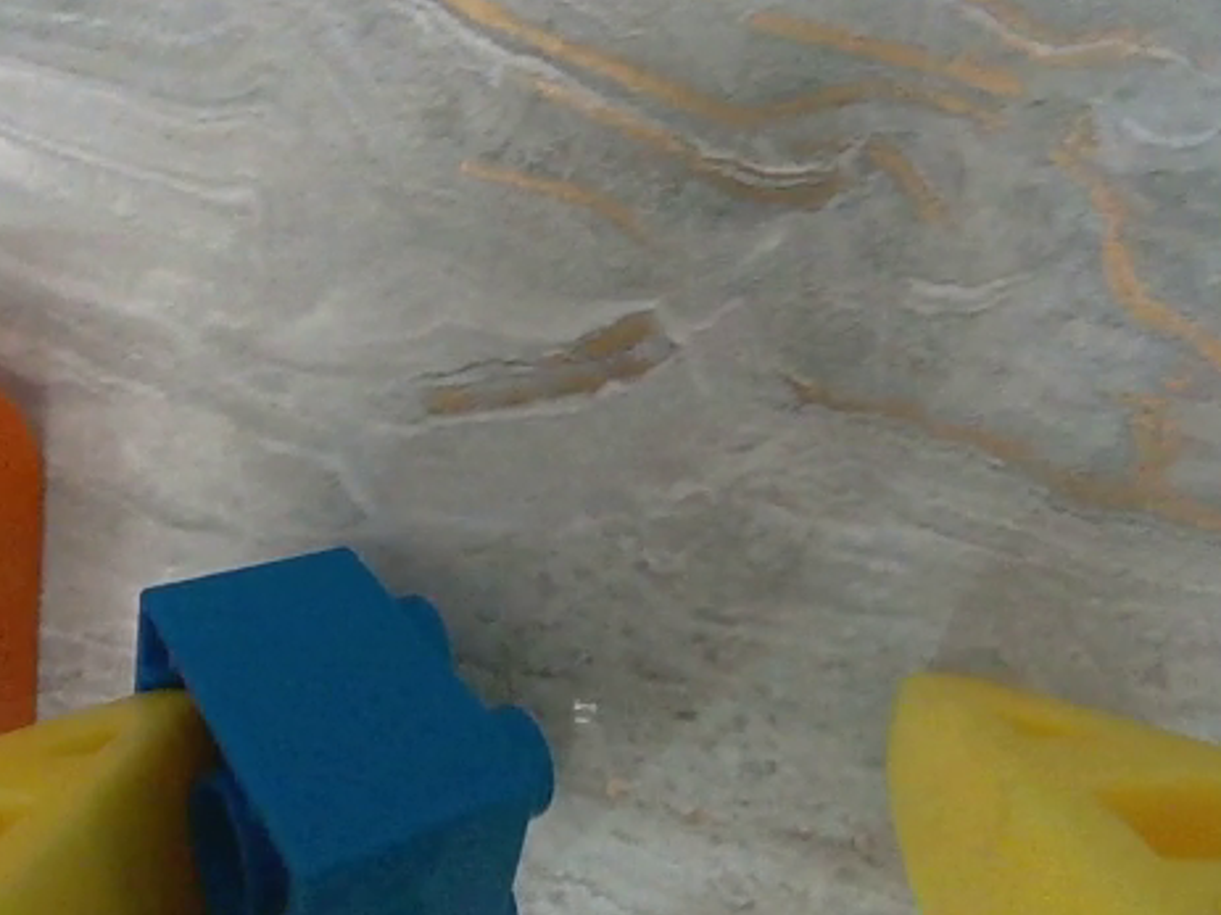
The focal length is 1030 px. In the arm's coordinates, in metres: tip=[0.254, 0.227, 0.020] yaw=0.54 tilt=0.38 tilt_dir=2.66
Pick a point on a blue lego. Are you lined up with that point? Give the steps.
Blue lego: pixel (370, 800)
Spot straight below the gripper: (558, 731)
Gap right in the picture ≈ -0.010 m
Gap up in the picture ≈ 0.004 m
Picture right, in the arm's axes = (cos(yaw), sin(yaw)) = (cos(0.54), sin(0.54)) = (0.858, 0.514)
Picture up, in the arm's axes = (-sin(yaw), cos(yaw)) = (-0.514, 0.858)
Move = gap right × picture right + gap up × picture up = -0.010 × (0.858, 0.514) + 0.004 × (-0.514, 0.858) = (-0.011, -0.002) m
Target = tip + move = (0.254, 0.227) + (-0.011, -0.002) = (0.243, 0.225) m
Distance to move = √((-0.011)² + (-0.002)²) = 0.011 m
Lined up (within 0.02 m)? 0.011 < 0.02, so yes
